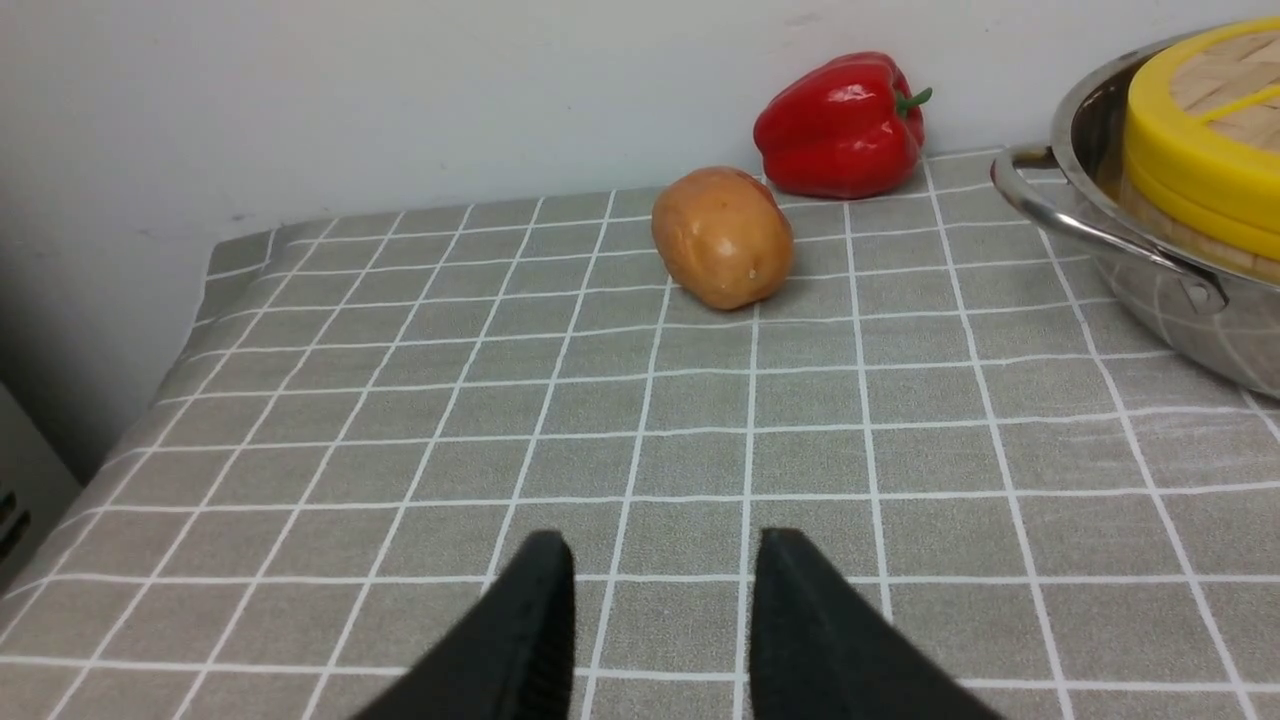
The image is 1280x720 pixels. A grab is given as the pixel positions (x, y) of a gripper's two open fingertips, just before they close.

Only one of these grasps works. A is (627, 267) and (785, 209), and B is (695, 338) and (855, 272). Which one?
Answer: A

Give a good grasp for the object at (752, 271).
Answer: [[651, 282], [807, 229]]

